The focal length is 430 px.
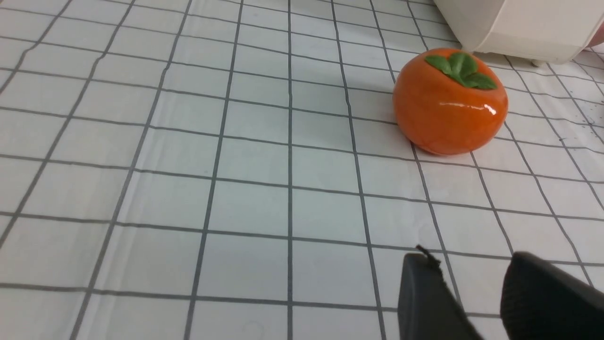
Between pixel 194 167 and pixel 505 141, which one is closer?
pixel 194 167

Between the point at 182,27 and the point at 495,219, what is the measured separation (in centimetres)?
28.0

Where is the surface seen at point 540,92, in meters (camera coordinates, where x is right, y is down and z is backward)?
(0.226, -0.079, -0.410)

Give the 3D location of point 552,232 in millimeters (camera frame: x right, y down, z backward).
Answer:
(163, 37, -281)

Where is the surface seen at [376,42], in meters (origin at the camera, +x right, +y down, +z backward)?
(0.069, -0.127, -0.409)

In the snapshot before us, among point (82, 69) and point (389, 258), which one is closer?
point (389, 258)

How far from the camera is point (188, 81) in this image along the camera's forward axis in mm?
306

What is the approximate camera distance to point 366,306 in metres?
0.213

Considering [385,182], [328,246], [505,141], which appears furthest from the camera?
[505,141]

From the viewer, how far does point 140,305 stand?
7.42 inches

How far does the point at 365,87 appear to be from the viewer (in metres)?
0.352

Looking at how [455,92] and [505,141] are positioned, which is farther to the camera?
[505,141]

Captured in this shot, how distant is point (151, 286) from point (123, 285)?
0.012 meters

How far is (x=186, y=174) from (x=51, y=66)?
0.425 feet

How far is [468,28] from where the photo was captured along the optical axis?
1.319 ft

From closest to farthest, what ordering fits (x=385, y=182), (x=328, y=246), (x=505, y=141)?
(x=328, y=246), (x=385, y=182), (x=505, y=141)

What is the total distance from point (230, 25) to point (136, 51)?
0.090 meters

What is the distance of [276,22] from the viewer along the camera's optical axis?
393 millimetres

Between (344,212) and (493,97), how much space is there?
12.8cm

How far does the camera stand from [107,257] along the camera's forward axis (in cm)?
20.1

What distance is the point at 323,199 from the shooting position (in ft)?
0.840

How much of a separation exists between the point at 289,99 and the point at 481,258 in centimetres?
16.9

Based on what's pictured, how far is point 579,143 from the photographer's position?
36.2 centimetres
